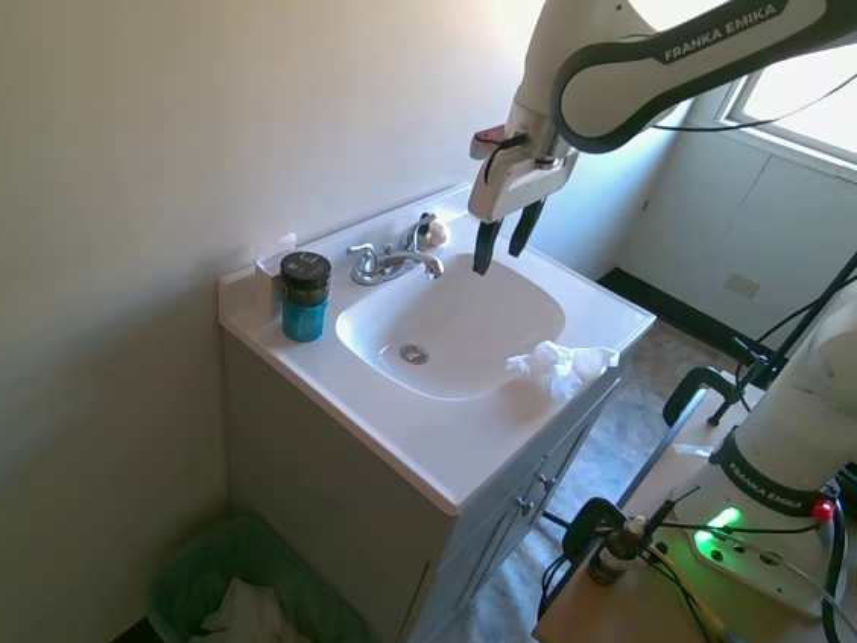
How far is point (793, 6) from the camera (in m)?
0.47
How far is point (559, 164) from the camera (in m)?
0.79
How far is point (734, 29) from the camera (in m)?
0.49
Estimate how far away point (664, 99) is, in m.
0.54
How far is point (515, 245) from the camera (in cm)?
87.1
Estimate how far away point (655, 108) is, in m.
0.55
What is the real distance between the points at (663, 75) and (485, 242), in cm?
29.7
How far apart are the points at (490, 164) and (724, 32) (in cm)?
25.0
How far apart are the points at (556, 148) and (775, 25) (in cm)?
25.0
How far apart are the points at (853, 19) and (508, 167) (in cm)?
31.7
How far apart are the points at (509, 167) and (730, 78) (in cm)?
23.4
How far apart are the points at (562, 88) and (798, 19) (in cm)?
18.6
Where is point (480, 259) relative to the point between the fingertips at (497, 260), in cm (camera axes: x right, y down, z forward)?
-3.2, 0.6, -4.4
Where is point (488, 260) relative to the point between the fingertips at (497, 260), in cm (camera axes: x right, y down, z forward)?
-2.3, 0.9, -5.1
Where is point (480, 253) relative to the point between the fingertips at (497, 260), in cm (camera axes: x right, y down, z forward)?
-3.3, -0.2, -5.0
